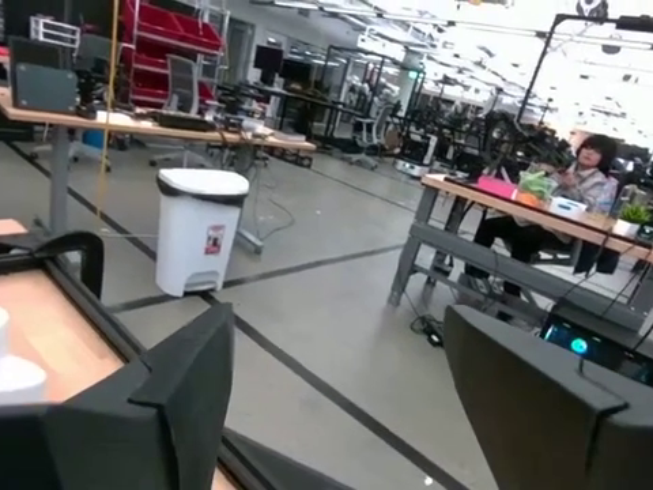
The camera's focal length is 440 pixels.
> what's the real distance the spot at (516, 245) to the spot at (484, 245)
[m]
0.17
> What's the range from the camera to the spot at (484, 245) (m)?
2.61
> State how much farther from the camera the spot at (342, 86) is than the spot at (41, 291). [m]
5.07
